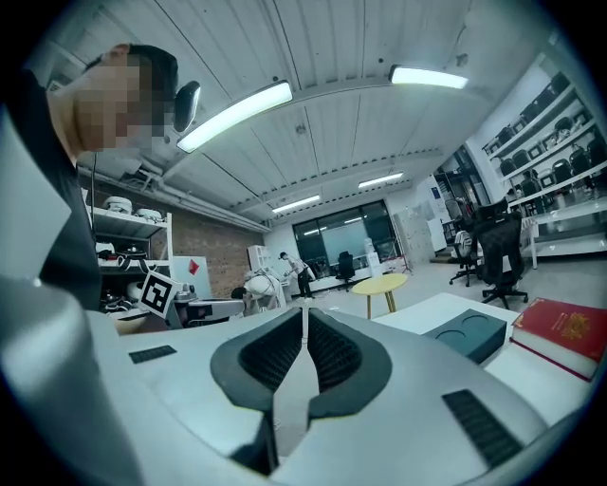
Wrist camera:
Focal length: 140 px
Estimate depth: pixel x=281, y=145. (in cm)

It's roughly 201 cm from the lens.

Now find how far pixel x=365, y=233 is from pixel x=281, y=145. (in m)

~3.64 m

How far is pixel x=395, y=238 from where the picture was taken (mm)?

Close to 4301 mm.

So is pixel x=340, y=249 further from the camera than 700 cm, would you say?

no

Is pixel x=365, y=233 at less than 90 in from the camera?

no

